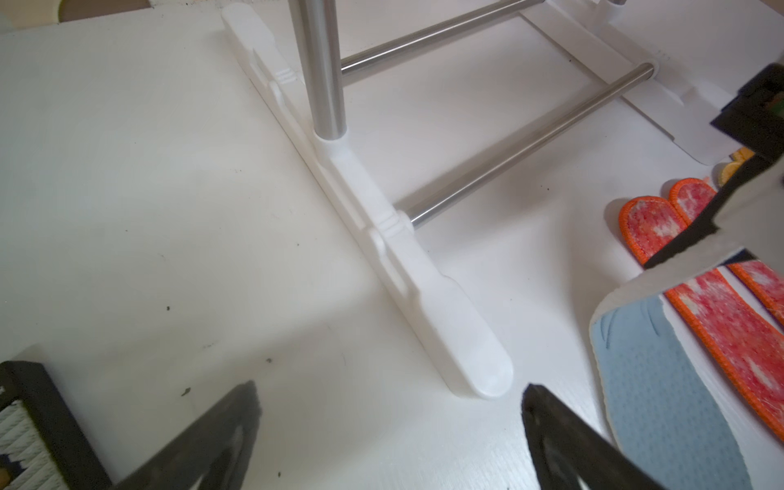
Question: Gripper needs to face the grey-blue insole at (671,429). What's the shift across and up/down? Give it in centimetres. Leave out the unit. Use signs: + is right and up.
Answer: +19.6, -10.7

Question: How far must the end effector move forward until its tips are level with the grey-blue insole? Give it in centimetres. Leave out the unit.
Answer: 5.3

